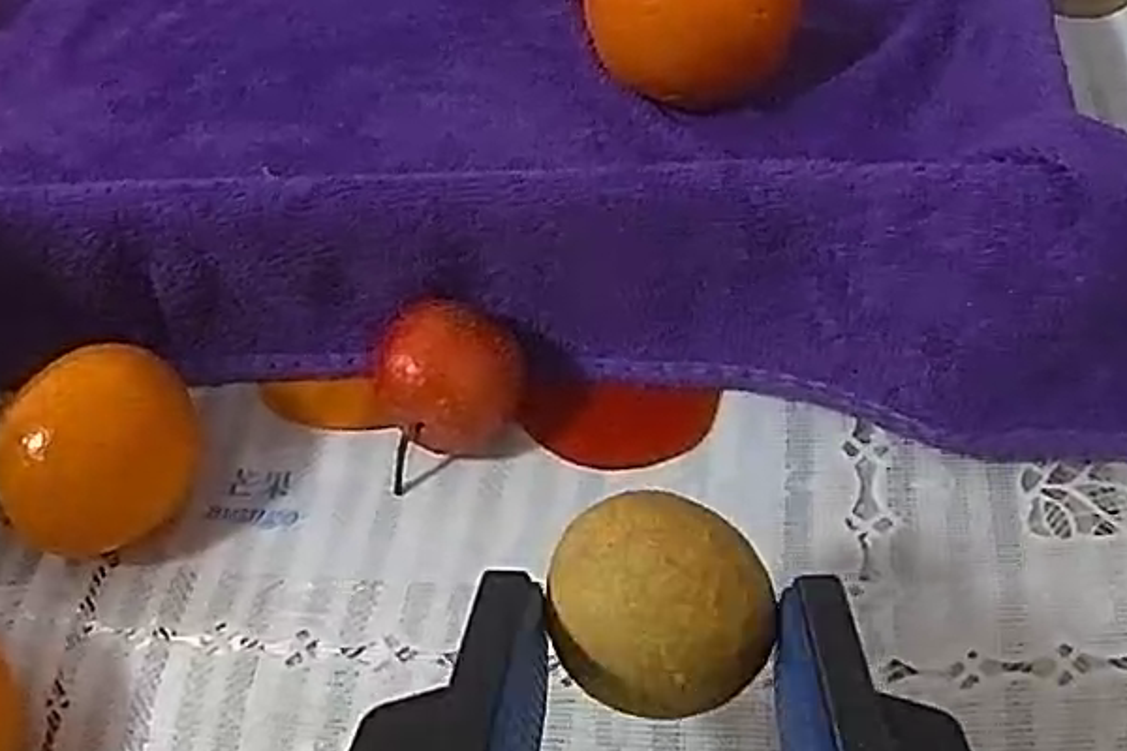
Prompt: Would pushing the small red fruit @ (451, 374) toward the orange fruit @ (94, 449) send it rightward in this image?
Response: no

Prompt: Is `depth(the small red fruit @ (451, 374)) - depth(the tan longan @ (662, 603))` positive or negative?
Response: positive

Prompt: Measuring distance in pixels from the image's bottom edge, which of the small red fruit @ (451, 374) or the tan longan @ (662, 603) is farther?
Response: the small red fruit

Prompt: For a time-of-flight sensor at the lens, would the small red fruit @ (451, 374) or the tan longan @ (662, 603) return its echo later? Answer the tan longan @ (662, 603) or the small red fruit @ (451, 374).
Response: the small red fruit

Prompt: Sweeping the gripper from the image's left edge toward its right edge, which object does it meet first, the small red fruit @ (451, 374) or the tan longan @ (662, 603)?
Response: the small red fruit

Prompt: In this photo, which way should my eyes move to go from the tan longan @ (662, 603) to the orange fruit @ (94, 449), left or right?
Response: left

